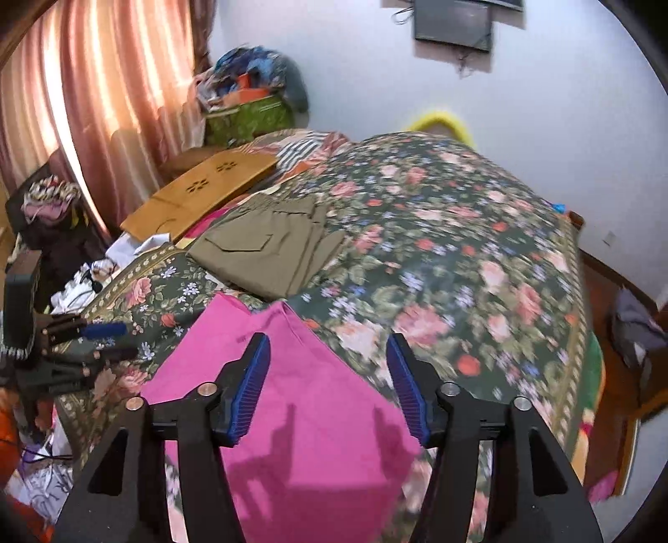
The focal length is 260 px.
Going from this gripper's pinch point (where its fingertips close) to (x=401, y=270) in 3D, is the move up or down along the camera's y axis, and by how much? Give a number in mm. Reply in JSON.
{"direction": "up", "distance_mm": 45}

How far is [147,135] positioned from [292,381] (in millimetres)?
1787

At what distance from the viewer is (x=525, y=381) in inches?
8.91

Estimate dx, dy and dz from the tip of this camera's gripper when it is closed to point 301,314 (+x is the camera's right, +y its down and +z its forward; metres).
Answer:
(-0.031, 0.009, 0.180)

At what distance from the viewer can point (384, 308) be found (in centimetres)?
31.6

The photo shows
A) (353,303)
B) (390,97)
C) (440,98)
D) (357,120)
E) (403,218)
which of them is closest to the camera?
(353,303)

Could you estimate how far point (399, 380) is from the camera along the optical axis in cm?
9.4

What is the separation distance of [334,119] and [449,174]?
127.2cm

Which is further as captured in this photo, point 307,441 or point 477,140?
point 477,140

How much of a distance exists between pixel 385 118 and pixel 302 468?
1.63 metres

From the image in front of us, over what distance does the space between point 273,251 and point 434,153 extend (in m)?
0.49

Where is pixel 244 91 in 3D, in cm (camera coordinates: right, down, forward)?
(-49.8, -113.0, 121.5)

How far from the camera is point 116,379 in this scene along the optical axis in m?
0.25

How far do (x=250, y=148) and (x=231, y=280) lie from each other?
0.89 m

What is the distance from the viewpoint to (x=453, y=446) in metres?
0.05

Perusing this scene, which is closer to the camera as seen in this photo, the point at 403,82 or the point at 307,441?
the point at 307,441

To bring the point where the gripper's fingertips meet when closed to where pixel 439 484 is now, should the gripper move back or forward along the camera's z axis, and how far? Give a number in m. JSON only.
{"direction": "back", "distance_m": 0.089}

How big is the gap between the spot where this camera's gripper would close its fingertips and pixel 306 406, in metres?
0.09

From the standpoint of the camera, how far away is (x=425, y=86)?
3.408 feet

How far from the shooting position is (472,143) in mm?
1121

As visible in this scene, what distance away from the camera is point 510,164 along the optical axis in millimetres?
1059

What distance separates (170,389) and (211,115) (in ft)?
5.79

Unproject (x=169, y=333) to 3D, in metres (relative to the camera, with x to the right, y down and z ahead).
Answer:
(-0.216, 0.077, 0.303)

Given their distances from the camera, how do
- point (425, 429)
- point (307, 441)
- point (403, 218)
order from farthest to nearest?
point (403, 218), point (307, 441), point (425, 429)

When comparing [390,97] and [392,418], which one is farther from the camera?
[390,97]

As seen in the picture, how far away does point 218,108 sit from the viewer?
4.252ft

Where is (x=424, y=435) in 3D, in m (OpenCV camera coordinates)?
(0.029, 0.046, 0.062)
